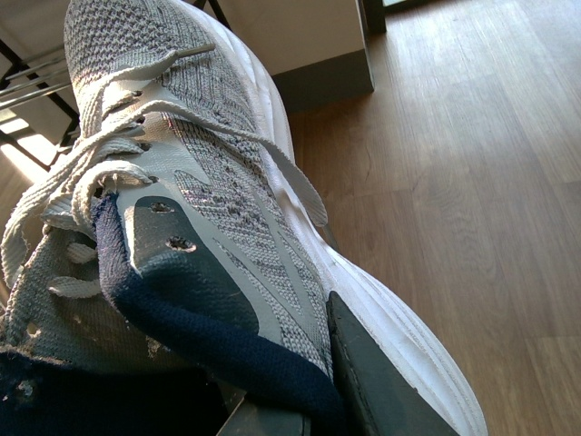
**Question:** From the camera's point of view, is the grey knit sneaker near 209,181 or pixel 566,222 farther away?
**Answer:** pixel 566,222

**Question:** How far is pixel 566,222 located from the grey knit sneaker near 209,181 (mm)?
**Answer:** 651 mm

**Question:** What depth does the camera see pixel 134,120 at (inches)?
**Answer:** 4.3 in

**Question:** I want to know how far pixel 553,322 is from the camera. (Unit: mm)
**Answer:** 497 mm

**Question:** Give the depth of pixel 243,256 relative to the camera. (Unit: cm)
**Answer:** 7.9 cm

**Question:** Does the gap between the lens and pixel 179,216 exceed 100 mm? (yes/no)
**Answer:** no

